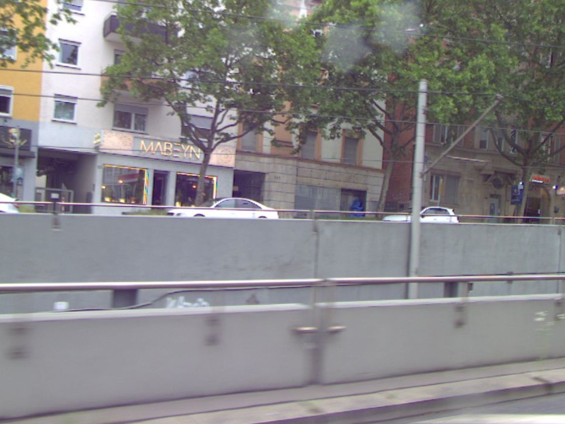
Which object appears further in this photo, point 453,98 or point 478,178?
point 478,178

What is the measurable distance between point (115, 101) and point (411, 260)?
20472 millimetres

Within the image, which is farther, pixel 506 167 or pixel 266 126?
pixel 506 167

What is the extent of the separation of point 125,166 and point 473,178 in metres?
24.9

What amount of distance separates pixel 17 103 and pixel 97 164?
16.1ft

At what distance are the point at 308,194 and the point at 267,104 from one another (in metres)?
7.77

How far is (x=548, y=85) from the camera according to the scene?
141ft

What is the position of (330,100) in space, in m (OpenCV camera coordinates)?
(2.12, -4.99, 29.57)

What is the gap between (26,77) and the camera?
29.7 meters

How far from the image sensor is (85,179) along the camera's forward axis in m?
33.0

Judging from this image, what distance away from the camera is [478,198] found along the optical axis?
46.8m

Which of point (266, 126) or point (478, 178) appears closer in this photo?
point (266, 126)

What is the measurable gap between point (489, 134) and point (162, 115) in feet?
71.0

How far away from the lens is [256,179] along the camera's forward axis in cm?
3827

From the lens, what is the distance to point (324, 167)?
39561mm

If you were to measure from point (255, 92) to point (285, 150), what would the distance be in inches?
273

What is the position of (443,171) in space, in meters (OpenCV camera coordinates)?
(10.90, -2.68, 45.05)

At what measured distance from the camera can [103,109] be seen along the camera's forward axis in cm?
3183

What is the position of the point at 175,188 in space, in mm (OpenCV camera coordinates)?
(-6048, -1307, 34324)

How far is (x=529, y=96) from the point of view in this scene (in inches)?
1389

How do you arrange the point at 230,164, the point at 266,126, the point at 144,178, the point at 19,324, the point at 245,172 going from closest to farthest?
1. the point at 19,324
2. the point at 266,126
3. the point at 144,178
4. the point at 230,164
5. the point at 245,172

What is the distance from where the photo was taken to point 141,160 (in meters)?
32.9

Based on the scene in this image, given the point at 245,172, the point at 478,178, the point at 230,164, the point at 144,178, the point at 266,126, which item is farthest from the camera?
the point at 478,178
